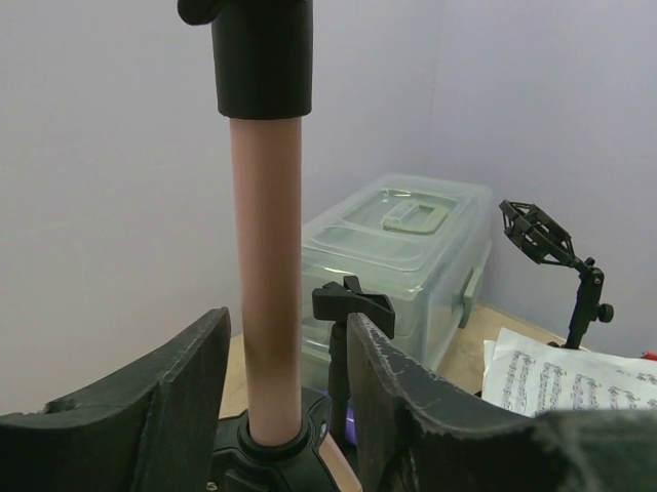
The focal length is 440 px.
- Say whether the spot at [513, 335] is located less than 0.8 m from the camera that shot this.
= Yes.
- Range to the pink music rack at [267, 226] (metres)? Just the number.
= 0.118
